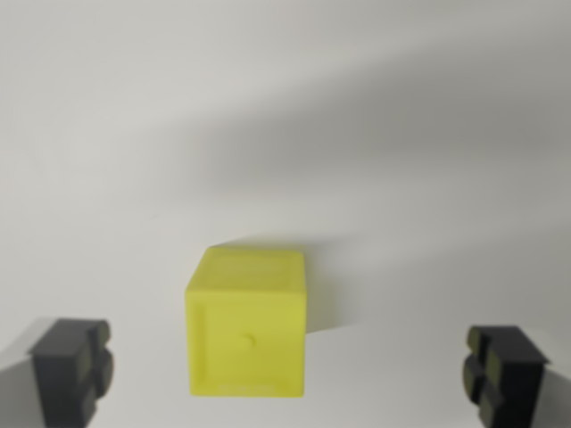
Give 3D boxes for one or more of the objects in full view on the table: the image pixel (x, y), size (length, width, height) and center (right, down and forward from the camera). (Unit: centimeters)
1. yellow cube: [246, 307], [5.3, 5.1, 5.5], [-1.6, 5.0, 22.6] cm

